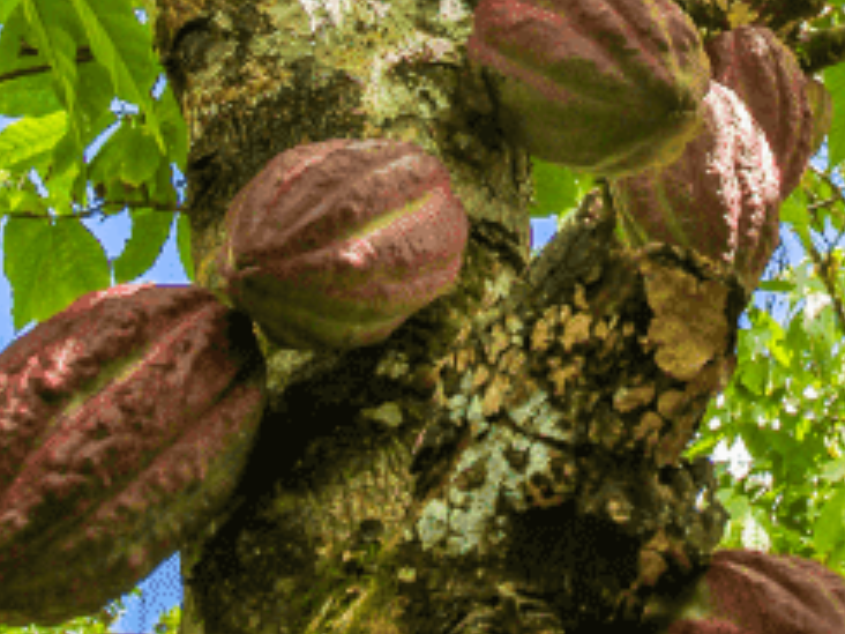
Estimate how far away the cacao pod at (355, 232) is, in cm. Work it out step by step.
Edge pixels: (217, 248), (465, 246)
Actual span: about 12.0 cm
Apparent span = sqrt((465 - 217)^2 + (248 - 246)^2) = 248 px
Focal length: about 1650 px
Distance = focal length * actual span / apparent span = 1650 * 12.0 / 248 = 79.8 cm
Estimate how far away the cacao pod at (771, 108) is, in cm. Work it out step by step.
Edge pixels: (711, 36), (797, 184)
Actual span: about 10.8 cm
Apparent span = sqrt((797 - 711)^2 + (184 - 36)^2) = 171 px
Distance = focal length * actual span / apparent span = 1650 * 10.8 / 171 = 104.2 cm
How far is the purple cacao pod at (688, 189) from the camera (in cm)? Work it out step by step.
Edge pixels: (630, 245), (756, 124)
Actual span: about 8.2 cm
Apparent span = sqrt((756 - 630)^2 + (245 - 124)^2) = 175 px
Distance = focal length * actual span / apparent span = 1650 * 8.2 / 175 = 77.3 cm
